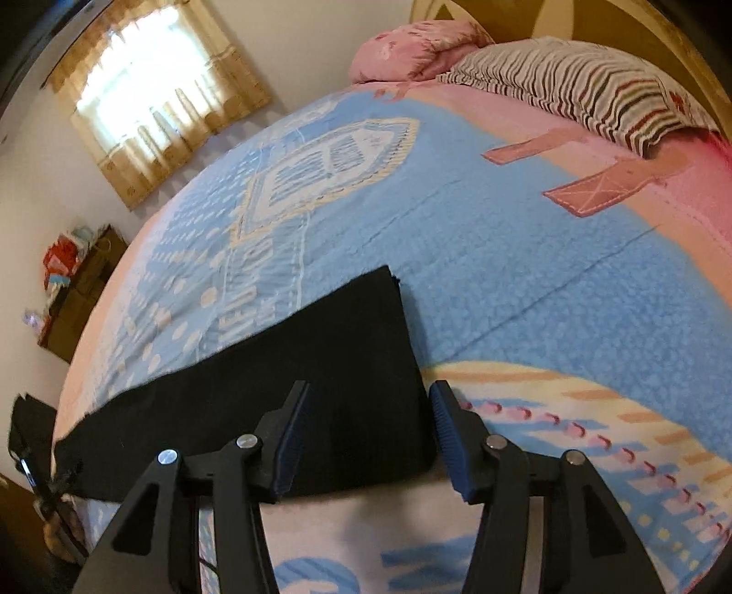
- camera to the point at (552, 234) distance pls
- It's about 13.8 centimeters away.
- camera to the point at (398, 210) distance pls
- It's about 23.5 centimeters away.
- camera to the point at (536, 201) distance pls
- It's about 16.3 centimeters away.
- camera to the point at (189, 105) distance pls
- It's about 125.4 centimeters away.
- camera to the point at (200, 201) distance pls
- It's about 64.6 centimeters away.
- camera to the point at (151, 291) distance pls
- It's about 42.2 centimeters away.
